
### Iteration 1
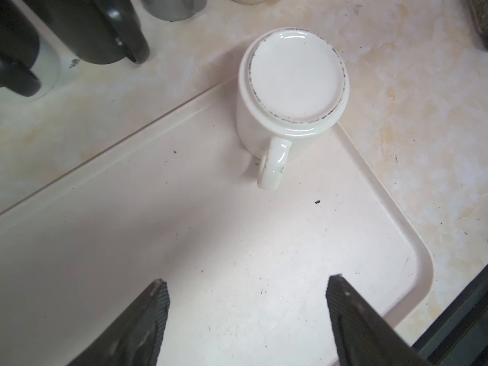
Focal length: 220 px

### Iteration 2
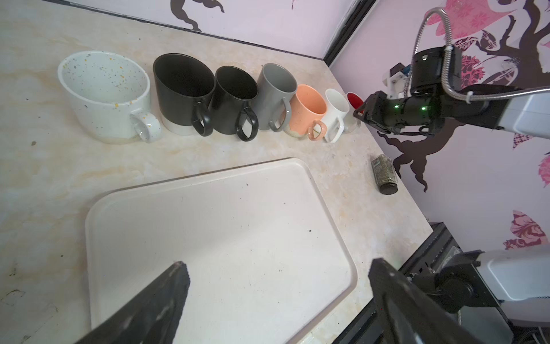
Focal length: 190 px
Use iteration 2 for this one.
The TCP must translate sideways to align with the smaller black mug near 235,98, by 7cm left.
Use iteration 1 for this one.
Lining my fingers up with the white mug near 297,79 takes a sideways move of 4cm right.
